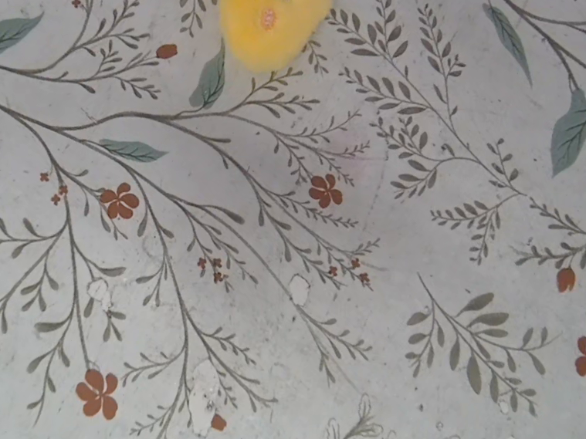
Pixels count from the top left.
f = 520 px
Does the camera see pixel <395, 290> at a greater distance than pixel <21, 214>?
yes
Which of the two, pixel <291, 106> or pixel <118, 319>, is further from the camera?
pixel <291, 106>
How far does pixel <425, 369> lie from the point of view of this shot? No need to be exact.
23 centimetres
What's the range from the camera to pixel <360, 342>? No need to be exact.
23 centimetres
Range to pixel <148, 63>? No need to be exact.
22 centimetres
